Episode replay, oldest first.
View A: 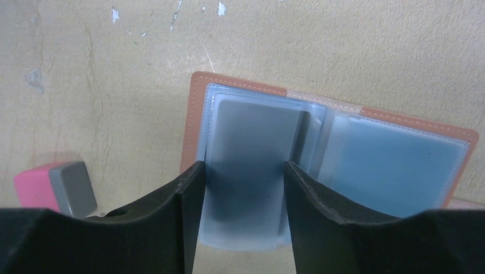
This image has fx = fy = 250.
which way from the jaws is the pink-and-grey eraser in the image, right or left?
left
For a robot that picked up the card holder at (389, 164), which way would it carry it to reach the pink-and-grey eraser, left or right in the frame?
left
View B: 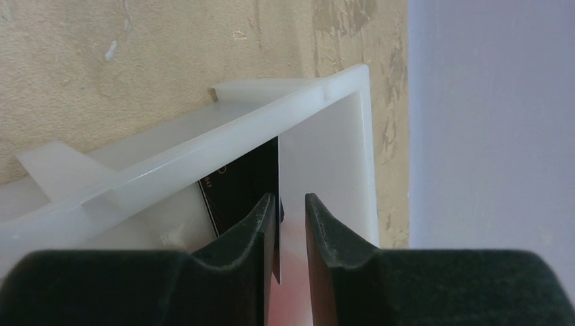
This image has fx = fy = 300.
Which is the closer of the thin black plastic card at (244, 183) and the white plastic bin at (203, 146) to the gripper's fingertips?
the thin black plastic card
